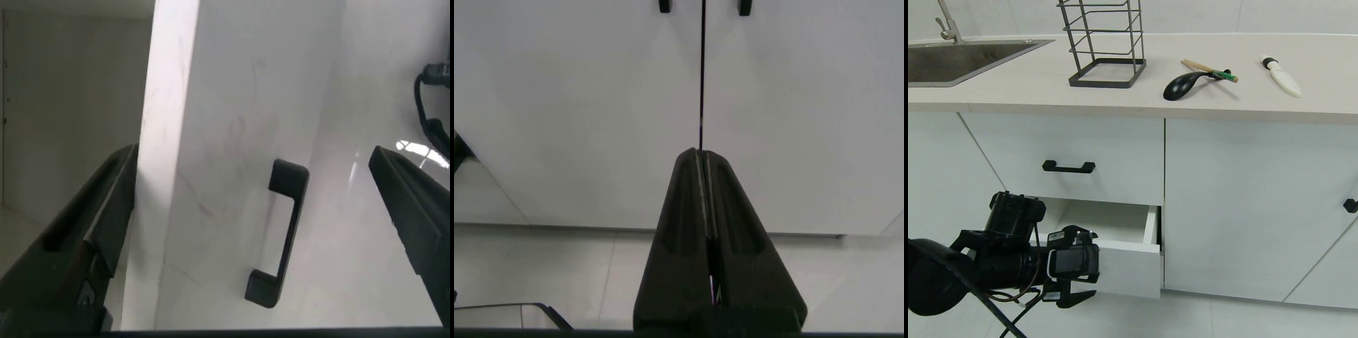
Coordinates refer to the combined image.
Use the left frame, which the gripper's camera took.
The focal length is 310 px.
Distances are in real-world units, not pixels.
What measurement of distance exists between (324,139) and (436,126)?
206 millimetres

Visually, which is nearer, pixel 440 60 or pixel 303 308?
pixel 440 60

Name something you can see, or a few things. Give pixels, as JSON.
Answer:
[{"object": "drawer handle", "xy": [289, 235]}]

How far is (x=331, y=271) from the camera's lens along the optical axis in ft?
1.912

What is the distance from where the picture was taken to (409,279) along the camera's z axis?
1.702 feet

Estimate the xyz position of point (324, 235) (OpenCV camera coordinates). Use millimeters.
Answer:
(193, 131, 585)

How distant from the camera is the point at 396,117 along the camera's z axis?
0.514m

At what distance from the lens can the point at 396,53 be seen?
508 mm

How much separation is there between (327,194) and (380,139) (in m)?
0.137

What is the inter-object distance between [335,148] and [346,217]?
0.130 metres

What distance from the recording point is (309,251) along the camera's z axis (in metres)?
0.601

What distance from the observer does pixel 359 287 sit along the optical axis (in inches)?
22.07

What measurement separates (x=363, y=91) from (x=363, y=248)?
0.285 metres

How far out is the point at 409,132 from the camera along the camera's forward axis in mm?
505

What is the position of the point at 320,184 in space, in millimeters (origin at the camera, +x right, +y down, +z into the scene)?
(184, 31, 583)

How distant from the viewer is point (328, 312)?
1.937 ft
